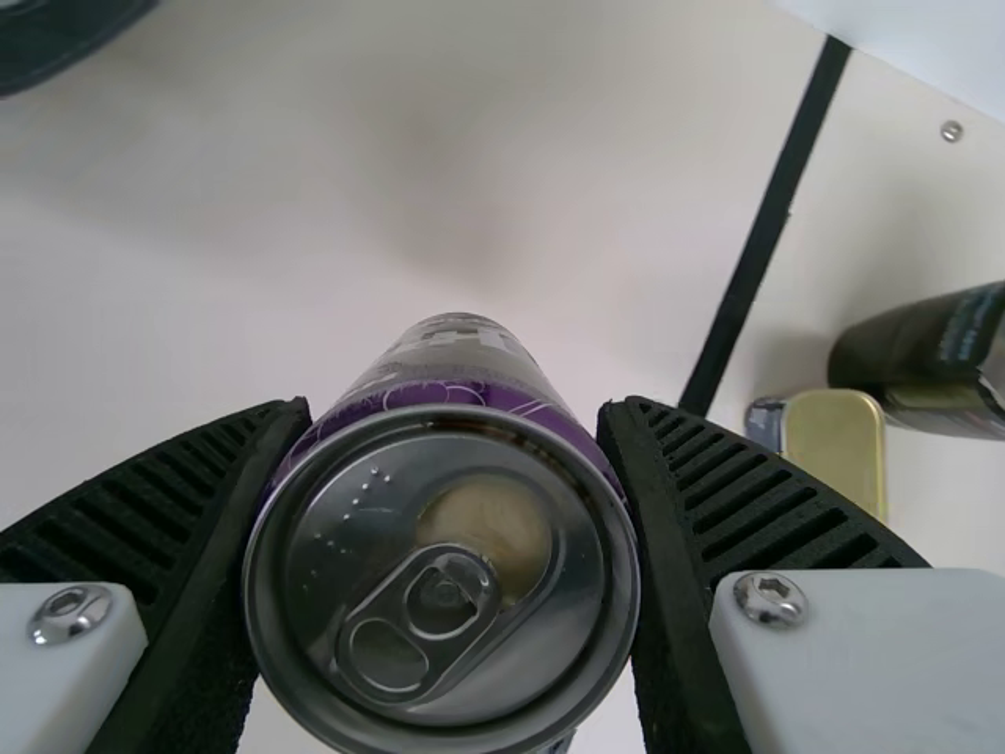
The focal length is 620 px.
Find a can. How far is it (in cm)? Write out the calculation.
Pixel: (442, 564)
Edge pixels: (308, 431), (588, 711)
Apparent size = sqrt((588 - 308)^2 + (711 - 431)^2) = 396 px
Real size: about 5.5 cm
Distance = focal length * real size / apparent size = 620 * 5.5 / 396 = 8.6 cm
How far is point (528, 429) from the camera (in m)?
0.084
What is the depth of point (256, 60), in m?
0.344
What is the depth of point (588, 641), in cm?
8.6
